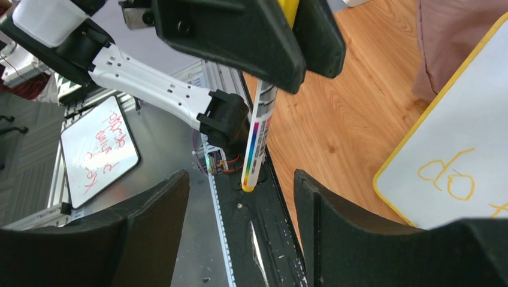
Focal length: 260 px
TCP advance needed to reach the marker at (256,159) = 0.4 in
